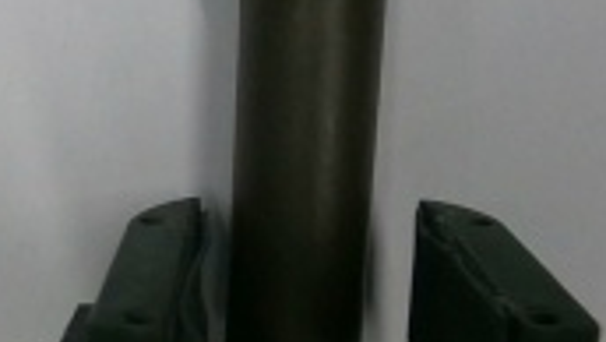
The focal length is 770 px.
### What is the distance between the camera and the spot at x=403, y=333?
0.117 m

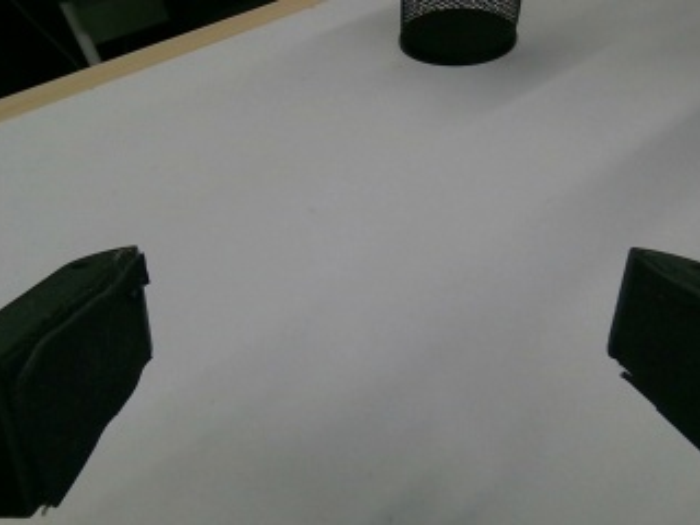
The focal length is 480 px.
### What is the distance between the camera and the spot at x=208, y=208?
0.241 m

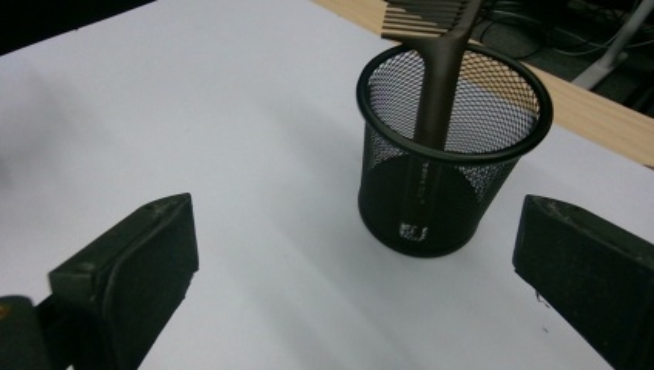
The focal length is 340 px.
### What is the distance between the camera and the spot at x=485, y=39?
1.496 m

